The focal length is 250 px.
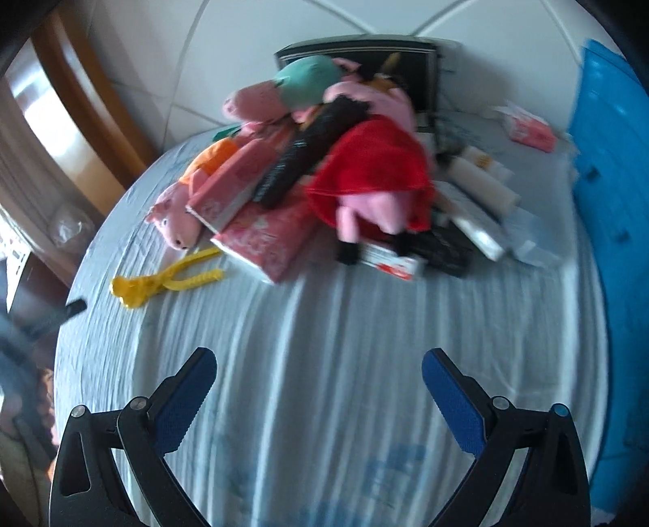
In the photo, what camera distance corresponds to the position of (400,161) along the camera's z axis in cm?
18.1

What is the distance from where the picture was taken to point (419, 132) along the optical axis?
0.983ft

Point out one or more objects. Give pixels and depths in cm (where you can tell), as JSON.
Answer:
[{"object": "pink packet", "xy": [527, 130]}, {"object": "black tube", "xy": [308, 158], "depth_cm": 22.4}, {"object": "blue container", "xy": [609, 183]}, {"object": "yellow plastic clamp toy", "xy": [162, 280], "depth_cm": 29.9}]

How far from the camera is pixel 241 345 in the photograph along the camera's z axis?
9.64 inches

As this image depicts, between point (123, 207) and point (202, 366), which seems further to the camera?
point (123, 207)

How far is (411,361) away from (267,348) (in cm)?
13.9

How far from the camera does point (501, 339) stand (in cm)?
19.6

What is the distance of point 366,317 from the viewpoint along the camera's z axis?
0.776 feet

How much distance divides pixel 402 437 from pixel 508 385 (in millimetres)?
115

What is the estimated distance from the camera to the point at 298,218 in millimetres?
263

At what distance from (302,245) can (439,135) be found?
263 millimetres

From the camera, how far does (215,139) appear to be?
0.408 meters

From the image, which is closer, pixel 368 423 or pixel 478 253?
pixel 368 423

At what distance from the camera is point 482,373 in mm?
186

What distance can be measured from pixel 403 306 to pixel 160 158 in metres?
0.720

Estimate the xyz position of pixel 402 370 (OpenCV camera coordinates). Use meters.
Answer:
(0.074, 0.085, 0.206)

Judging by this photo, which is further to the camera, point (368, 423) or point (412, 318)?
point (412, 318)

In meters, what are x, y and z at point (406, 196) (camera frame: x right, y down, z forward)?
(0.069, -0.065, 0.187)
